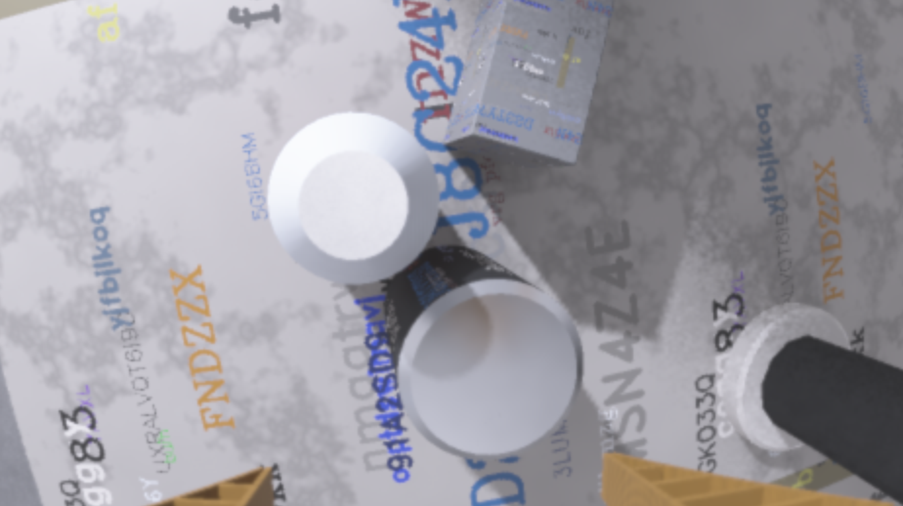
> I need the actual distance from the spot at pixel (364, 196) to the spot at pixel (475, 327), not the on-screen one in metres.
0.066
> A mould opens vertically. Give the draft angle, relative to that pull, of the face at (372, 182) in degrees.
90
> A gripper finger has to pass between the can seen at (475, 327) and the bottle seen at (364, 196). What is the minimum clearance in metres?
0.014
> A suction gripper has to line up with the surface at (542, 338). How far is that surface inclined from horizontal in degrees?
0
